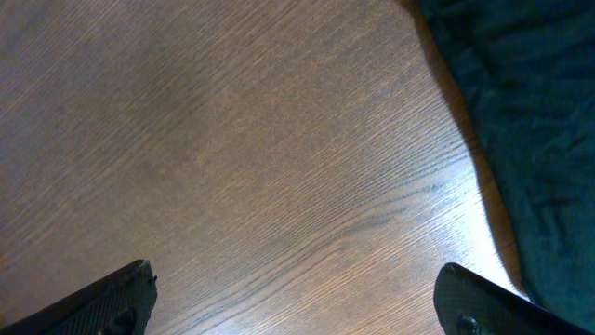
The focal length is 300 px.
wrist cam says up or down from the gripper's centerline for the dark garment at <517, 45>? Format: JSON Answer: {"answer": "up"}
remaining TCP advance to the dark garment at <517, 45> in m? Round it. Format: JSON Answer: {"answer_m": 0.15}
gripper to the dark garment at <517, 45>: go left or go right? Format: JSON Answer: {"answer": "right"}
